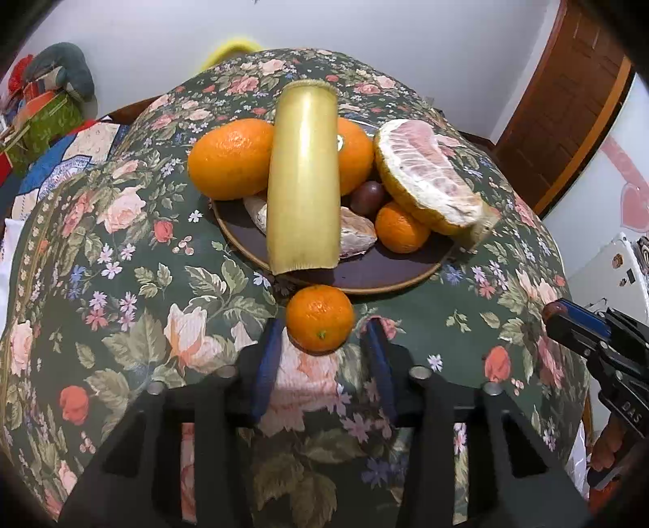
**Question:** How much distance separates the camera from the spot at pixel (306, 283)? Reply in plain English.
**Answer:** The z-distance from the camera to the spot at pixel (306, 283) is 132 mm.

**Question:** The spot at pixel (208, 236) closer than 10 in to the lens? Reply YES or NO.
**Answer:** YES

